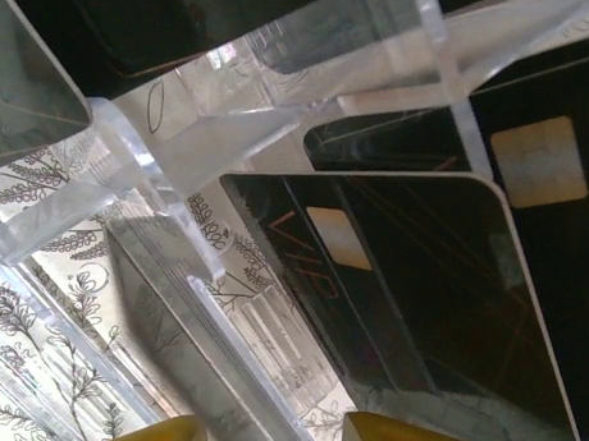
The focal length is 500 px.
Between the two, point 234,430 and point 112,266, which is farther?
point 234,430

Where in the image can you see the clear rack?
(241, 132)

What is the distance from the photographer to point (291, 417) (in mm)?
168

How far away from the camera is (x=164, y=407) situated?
0.146 metres

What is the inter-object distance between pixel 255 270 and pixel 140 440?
77mm

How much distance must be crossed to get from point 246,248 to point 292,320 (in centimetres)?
3.0

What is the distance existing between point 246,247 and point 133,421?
0.061 meters

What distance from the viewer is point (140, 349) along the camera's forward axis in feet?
0.455

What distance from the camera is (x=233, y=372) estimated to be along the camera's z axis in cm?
15.4

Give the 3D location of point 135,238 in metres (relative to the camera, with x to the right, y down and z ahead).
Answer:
(-0.042, 0.005, 0.131)

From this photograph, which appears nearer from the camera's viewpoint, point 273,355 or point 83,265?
point 83,265

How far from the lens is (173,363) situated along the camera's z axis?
144mm

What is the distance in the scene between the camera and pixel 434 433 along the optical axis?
80 mm

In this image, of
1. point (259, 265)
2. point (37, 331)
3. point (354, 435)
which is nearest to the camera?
point (354, 435)

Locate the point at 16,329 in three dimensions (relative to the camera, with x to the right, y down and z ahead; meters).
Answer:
(-0.071, 0.028, 0.123)

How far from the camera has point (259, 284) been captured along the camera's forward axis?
0.495 feet

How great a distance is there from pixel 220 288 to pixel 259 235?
0.021 meters

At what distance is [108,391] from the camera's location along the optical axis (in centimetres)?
13.7
